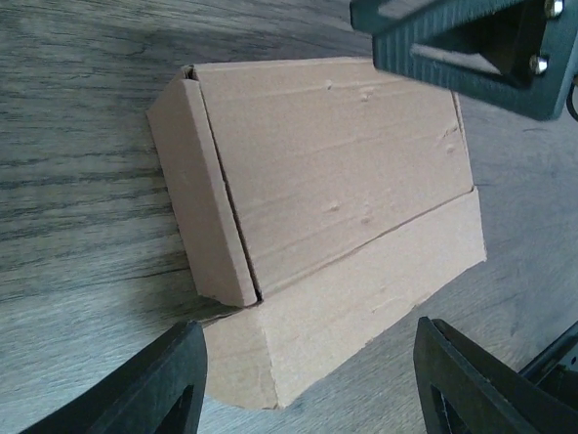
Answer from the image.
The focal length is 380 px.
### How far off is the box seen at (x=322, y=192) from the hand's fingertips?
Around 88 millimetres to the box.

